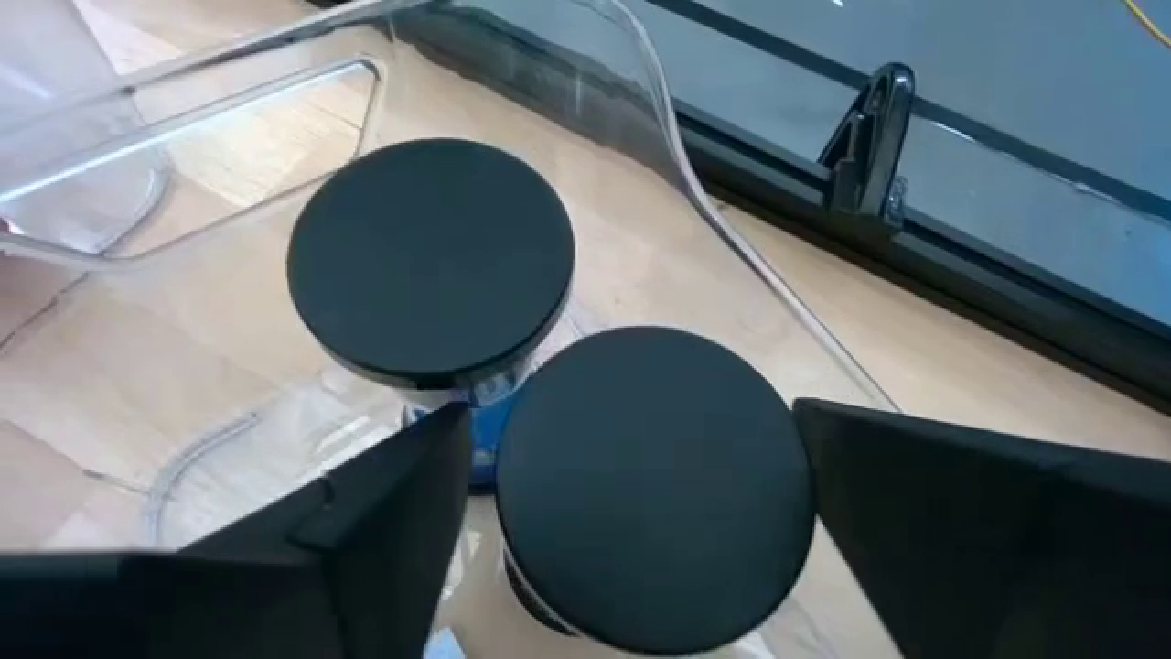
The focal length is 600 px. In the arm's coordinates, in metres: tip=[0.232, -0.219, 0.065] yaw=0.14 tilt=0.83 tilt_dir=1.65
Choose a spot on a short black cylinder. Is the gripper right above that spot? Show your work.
Short black cylinder: at (652, 480)
Where the gripper would land: (640, 429)
Offset right in the picture ≈ -0.002 m
Offset up in the picture ≈ -0.014 m
Picture right, in the arm's axes = (cos(yaw), sin(yaw)) = (cos(0.14), sin(0.14)) = (0.990, 0.140)
Picture up, in the arm's axes = (-sin(yaw), cos(yaw)) = (-0.140, 0.990)
Move = offset right × picture right + offset up × picture up = -0.002 × (0.990, 0.140) + (-0.014) × (-0.140, 0.990) = (0.000, -0.014) m
New position = tip + move = (0.232, -0.219) + (0.000, -0.014) = (0.232, -0.233) m
Length of the move = √(0.000² + (-0.014)²) = 0.014 m
Lined up (within 0.02 m)? 0.014 < 0.02, so yes
